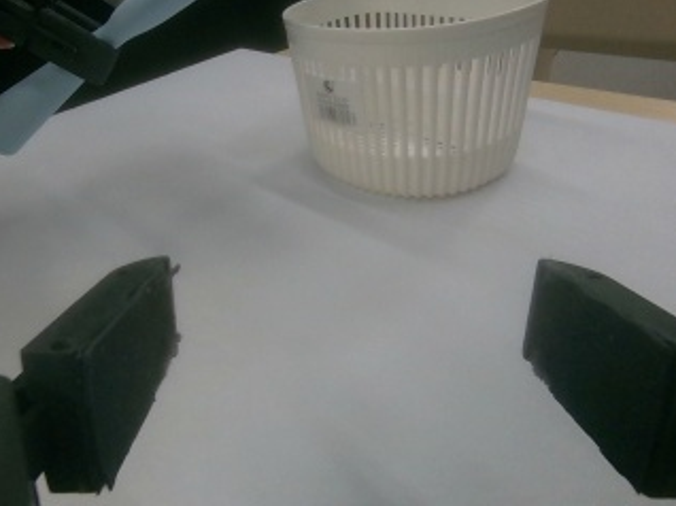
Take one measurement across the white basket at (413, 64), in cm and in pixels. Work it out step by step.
True size ≈ 13.4 cm
Edge pixels: (300, 96), (526, 96)
Size in the image = 526 − 300 = 226 px
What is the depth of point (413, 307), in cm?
21.9
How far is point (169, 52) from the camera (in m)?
0.612
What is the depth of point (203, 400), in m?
0.192
